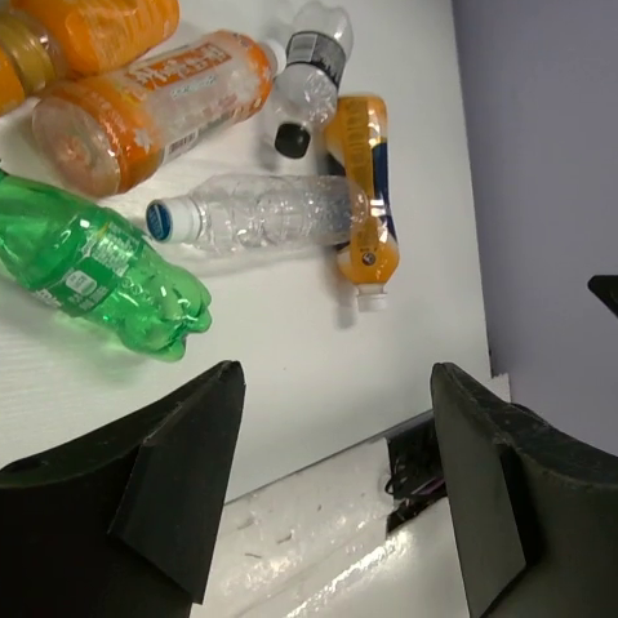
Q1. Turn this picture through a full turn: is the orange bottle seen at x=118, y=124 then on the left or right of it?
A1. Left.

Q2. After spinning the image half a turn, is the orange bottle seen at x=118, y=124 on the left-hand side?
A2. No.

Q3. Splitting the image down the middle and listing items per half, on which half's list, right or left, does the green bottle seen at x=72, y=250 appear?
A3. Left.

